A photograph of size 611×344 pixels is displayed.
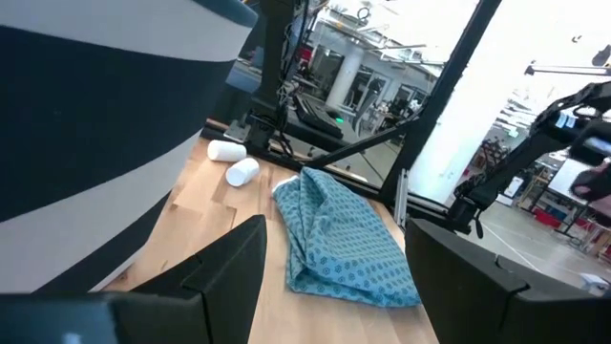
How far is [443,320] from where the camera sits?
0.265 feet

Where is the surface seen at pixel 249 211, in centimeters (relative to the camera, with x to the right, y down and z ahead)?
(-10.2, 6.4, 54.1)

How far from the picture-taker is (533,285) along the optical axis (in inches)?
2.37

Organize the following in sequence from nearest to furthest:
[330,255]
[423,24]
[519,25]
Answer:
[330,255] → [519,25] → [423,24]

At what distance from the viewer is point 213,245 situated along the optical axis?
81 mm

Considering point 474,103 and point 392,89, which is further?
point 392,89

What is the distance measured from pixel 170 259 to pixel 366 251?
296 millimetres

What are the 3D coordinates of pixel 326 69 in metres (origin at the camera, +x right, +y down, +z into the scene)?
(0.309, -1.709, 5.001)

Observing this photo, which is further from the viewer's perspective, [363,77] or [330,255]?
[363,77]

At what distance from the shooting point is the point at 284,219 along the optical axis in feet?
1.760

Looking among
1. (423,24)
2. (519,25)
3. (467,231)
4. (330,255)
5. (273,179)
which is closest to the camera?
(330,255)

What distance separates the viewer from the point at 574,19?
12.574 feet

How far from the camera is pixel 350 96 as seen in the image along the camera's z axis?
5.013 meters

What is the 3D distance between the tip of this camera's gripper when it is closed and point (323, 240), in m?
0.339

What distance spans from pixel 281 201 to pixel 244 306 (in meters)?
0.506

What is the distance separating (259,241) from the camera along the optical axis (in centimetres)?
9.2

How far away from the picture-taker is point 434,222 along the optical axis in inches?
39.87

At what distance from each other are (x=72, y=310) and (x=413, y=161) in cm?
92.7

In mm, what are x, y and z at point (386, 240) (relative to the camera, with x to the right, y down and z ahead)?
(153, 128, 605)

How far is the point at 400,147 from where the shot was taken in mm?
932

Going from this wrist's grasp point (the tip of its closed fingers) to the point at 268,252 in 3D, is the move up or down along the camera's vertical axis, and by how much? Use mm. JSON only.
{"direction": "down", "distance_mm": 95}

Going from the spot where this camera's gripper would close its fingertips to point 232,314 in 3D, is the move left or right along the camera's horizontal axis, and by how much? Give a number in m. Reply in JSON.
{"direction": "left", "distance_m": 0.028}

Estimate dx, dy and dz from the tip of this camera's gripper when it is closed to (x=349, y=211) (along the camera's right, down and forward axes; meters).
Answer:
(0.077, 0.057, 0.532)

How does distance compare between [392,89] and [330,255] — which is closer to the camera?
[330,255]

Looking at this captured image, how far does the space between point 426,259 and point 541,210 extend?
583.2 centimetres

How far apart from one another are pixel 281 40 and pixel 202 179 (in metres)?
0.313

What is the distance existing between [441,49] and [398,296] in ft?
16.209
